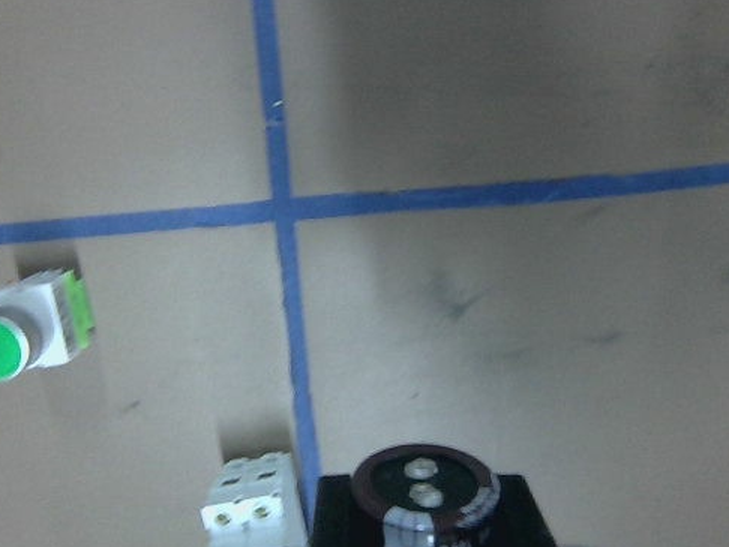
Input: Answer this for the image: the spot at pixel x=23, y=24 closer to the camera than the spot at pixel x=9, y=454? (yes/no)
Output: Yes
Input: What distance separates the spot at pixel x=9, y=454 from the spot at pixel x=105, y=486? In m, please. Roughly is fine.
Output: About 0.05 m
Input: Could you estimate how far the spot at pixel x=389, y=221 is from the camera? In m, please. Roughly is fine.
Output: About 0.31 m
Input: What's the camera's distance to the spot at pixel x=6, y=526? In m, please. Roughly is fine.
Output: About 0.34 m
Input: Now find how far the spot at pixel x=389, y=221 is from the spot at pixel x=6, y=526. In m, please. Roughly is fine.
Output: About 0.24 m
Input: Can you tell how far the spot at pixel x=105, y=486 is from the camera? In m, please. Roughly is fine.
Output: About 0.33 m
Input: The spot at pixel x=327, y=246 is how far from the camera? In m, please. Roughly is fine.
Output: About 0.31 m
Input: Along the viewing direction, how far away is the spot at pixel x=332, y=349? In m, please. Roughly is fine.
Output: About 0.32 m
